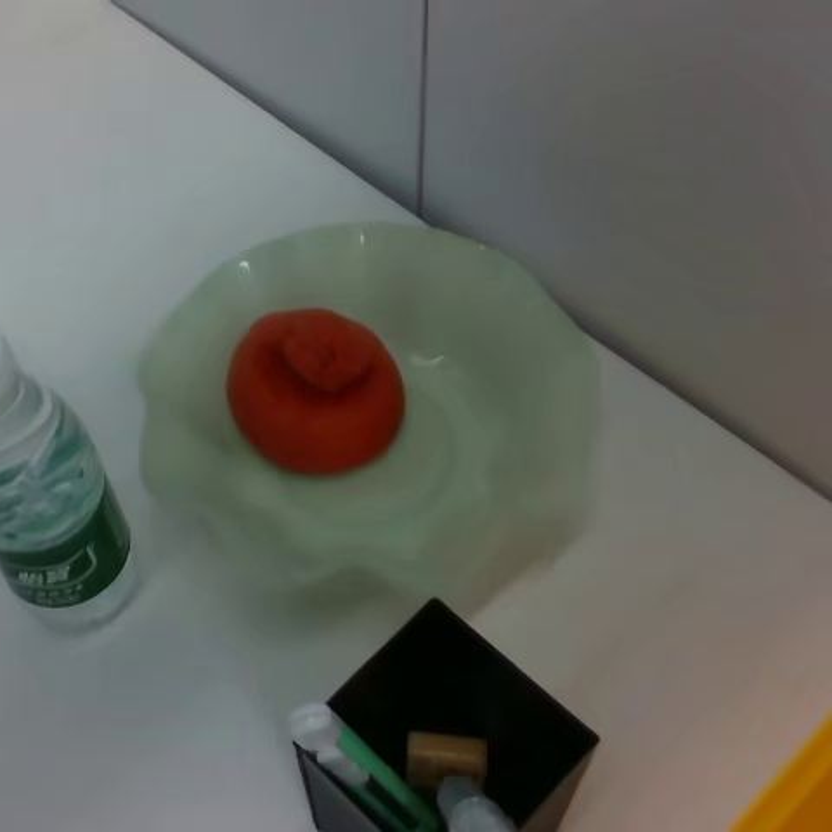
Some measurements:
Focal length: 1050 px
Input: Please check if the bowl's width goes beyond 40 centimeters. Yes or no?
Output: No.
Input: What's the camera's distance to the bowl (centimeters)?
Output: 53.1
